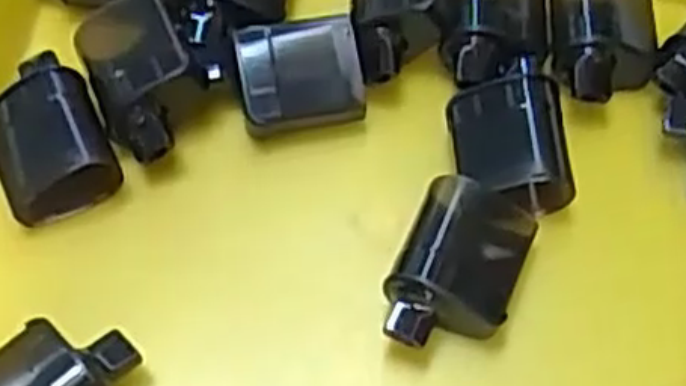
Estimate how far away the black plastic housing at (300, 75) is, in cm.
34.8
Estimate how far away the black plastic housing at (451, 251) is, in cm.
32.0
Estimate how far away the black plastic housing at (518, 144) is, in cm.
33.6
